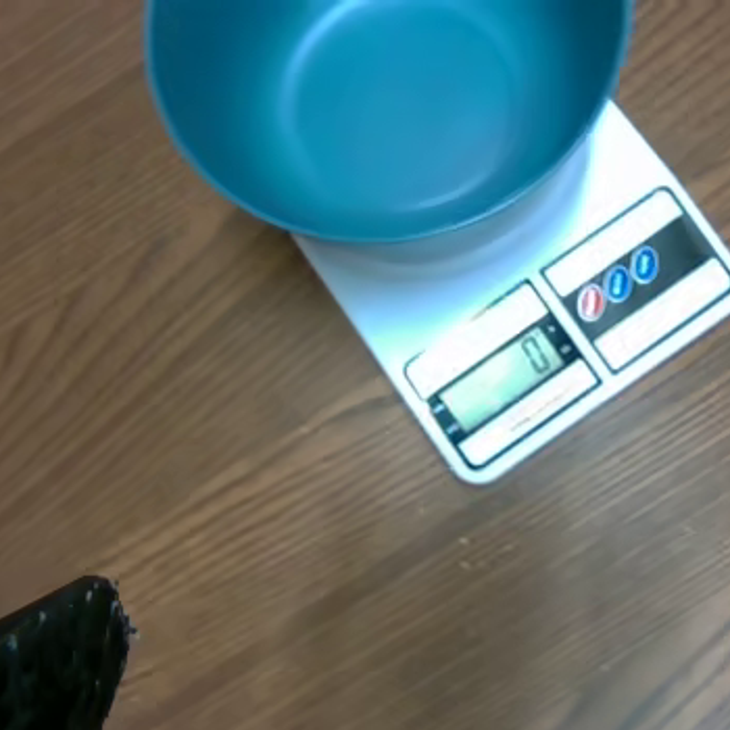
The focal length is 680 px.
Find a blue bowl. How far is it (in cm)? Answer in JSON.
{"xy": [372, 115], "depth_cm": 28.9}
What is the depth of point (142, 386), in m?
0.321
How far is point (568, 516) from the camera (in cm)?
29.8
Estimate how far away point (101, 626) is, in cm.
8.9
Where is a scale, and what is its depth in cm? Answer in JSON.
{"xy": [524, 311], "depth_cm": 29.1}
